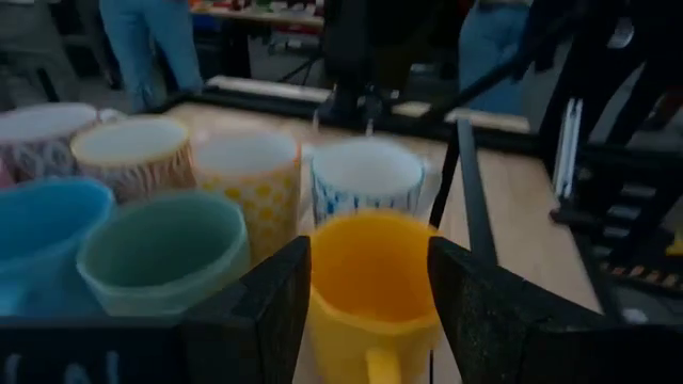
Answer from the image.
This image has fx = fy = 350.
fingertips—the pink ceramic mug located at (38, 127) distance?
34.8 cm.
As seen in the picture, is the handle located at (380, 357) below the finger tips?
Yes.
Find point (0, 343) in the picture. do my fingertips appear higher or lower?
Higher.
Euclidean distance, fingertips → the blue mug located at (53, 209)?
25.5 cm.
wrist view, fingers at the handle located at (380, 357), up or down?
Down.
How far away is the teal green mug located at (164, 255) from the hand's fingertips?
19.4 cm.
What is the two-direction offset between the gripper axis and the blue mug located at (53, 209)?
Left by 21.7 cm, down by 3.7 cm.
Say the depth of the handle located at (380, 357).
15.5 cm.
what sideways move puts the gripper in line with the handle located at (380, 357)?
Right by 0.6 cm.
